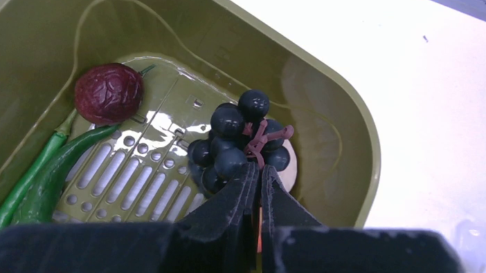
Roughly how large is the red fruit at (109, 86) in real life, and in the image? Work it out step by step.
Physical size ≈ 5.7 cm
Endpoints: (109, 63), (109, 124)
Size in the image = 124 - 63 = 61 px
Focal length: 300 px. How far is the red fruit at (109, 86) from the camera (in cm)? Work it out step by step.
Distance from the camera = focal length * physical size / size in the image = 300 * 5.7 / 61 = 28.0 cm
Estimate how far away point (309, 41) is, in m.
0.417
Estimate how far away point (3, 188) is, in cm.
26.6
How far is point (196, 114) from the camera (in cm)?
34.4
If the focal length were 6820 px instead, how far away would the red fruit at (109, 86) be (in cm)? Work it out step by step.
Distance from the camera = focal length * physical size / size in the image = 6820 * 5.7 / 61 = 637.3 cm
